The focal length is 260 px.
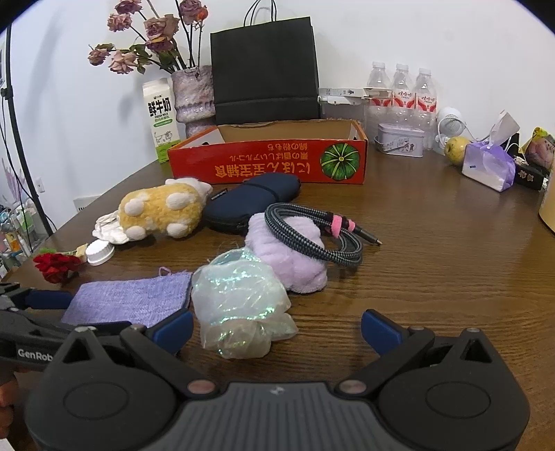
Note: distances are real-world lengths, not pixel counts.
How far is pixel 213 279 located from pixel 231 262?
0.050 feet

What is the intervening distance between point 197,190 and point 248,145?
0.434ft

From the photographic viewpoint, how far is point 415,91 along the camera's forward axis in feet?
1.602

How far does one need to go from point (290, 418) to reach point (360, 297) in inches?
6.39

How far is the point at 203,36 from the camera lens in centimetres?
52.6

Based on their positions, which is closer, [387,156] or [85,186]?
[387,156]

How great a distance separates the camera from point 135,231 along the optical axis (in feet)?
0.833

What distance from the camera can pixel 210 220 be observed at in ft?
0.922

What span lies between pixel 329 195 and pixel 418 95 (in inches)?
17.06

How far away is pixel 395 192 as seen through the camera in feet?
1.142

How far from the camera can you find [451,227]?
26.4 cm

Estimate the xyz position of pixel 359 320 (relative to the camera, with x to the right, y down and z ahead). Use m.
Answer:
(0.060, 0.051, 0.177)

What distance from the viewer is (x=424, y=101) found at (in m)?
0.481

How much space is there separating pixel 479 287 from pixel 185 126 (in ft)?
2.528

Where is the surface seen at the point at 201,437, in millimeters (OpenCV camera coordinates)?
(-15, 36, 39)

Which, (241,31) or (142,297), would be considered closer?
(142,297)

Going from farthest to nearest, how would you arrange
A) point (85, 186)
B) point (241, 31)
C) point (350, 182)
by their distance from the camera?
point (85, 186), point (241, 31), point (350, 182)

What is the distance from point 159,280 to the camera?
0.716 feet

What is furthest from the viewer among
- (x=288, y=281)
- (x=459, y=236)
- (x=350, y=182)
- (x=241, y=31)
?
(x=241, y=31)

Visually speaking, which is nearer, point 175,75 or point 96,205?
point 96,205

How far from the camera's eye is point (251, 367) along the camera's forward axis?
0.505 ft

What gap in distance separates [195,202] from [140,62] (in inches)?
20.85

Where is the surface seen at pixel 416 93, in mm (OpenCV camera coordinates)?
(344, -390, 485)
